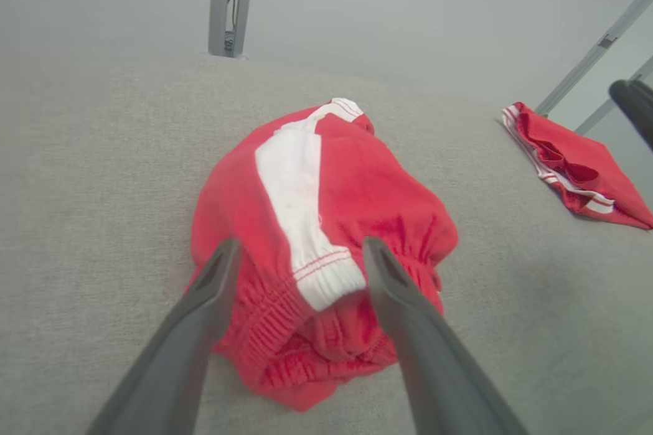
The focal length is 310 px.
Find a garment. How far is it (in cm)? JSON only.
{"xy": [578, 169], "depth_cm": 37.3}
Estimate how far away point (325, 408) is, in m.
0.172
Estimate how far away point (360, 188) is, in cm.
14.0
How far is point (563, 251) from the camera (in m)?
0.309
